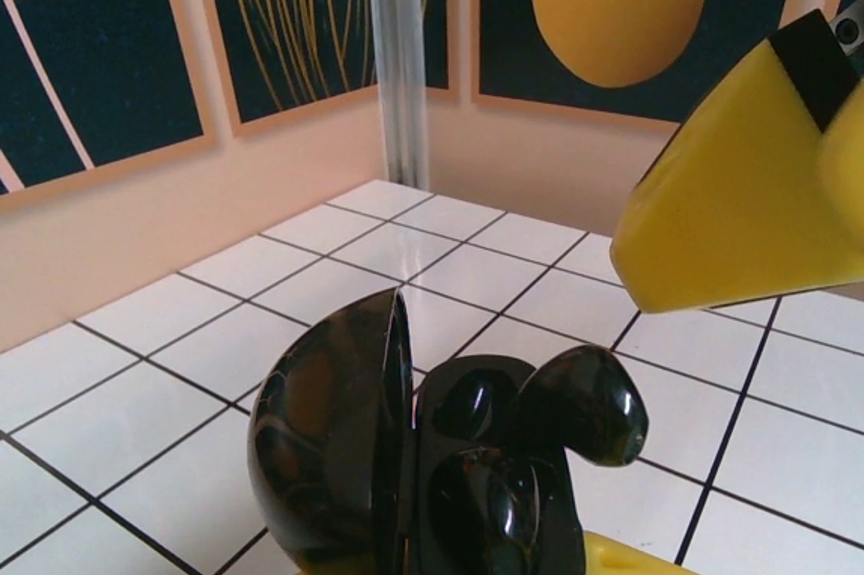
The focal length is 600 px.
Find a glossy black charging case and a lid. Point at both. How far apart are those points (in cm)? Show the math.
Glossy black charging case: at (363, 474), depth: about 5.9 cm
Lid: at (328, 435), depth: about 6.1 cm
Offset in the image plane: about 0.5 cm
Depth offset = 6.1 - 5.9 = 0.2 cm
Total distance = sqrt(offset in the image plane^2 + depth offset^2) = sqrt(0.5^2 + 0.2^2) = 0.5 cm
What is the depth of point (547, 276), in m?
0.561
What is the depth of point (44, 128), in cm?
43.7
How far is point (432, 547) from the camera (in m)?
0.066
